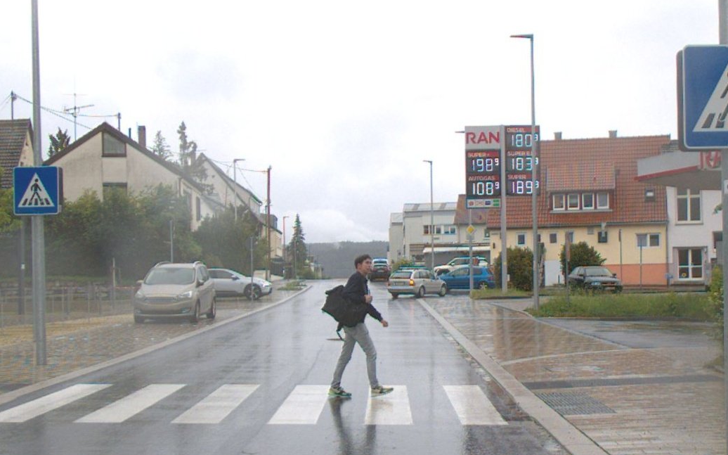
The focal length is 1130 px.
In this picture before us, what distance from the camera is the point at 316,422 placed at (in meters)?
11.7

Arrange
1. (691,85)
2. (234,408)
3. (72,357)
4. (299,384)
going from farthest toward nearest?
(72,357) → (299,384) → (234,408) → (691,85)

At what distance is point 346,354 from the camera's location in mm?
14261

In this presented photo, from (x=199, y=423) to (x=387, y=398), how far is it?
2.79 m

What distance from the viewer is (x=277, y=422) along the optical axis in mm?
11792

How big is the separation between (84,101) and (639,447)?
12.5m

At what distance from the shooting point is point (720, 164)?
140ft

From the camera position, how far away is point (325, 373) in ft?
55.9

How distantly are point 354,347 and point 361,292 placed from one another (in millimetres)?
724

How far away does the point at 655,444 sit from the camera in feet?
30.5

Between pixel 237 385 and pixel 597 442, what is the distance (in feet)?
21.3

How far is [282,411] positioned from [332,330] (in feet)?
5.46

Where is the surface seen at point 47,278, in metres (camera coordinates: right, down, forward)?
(-17.54, 2.69, 63.76)

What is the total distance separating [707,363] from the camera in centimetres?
1640

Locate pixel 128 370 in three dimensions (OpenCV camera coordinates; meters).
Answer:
(-3.88, 2.25, 18.79)

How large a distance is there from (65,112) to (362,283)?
7018 millimetres

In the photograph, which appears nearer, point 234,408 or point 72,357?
point 234,408

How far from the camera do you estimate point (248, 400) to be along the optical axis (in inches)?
540

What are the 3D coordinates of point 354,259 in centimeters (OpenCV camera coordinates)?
(-12, 38, 1424)

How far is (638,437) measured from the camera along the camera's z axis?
33.1 feet

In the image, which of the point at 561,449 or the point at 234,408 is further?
the point at 234,408

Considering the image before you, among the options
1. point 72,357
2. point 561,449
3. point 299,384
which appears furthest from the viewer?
point 72,357

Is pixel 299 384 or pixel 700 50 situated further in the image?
pixel 299 384
